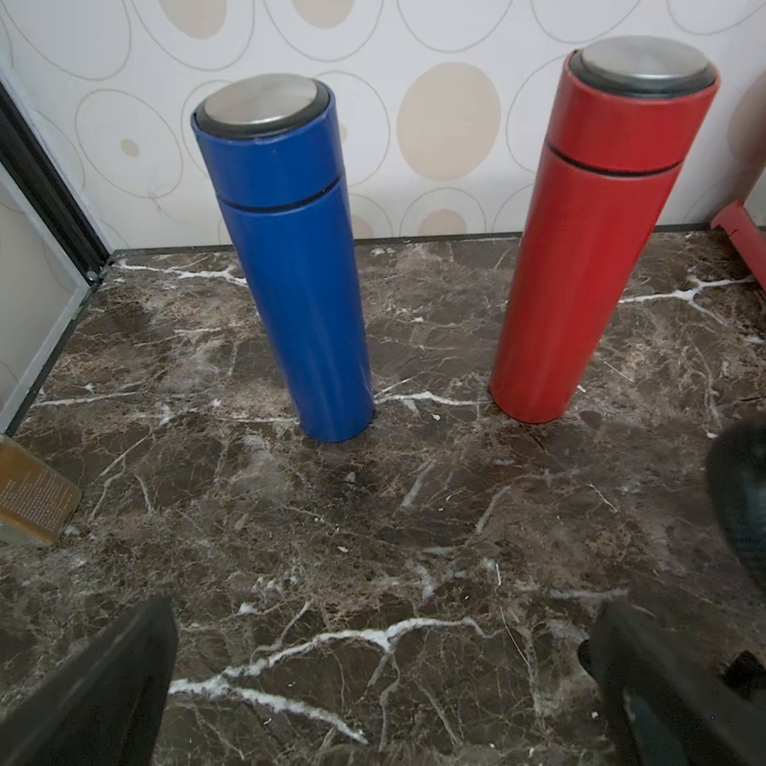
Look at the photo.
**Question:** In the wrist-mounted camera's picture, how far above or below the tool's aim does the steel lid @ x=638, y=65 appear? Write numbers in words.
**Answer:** up by five inches

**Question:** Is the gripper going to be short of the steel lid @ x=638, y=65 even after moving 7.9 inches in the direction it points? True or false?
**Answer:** false

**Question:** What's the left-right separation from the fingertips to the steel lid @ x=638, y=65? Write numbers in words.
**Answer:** right by four inches

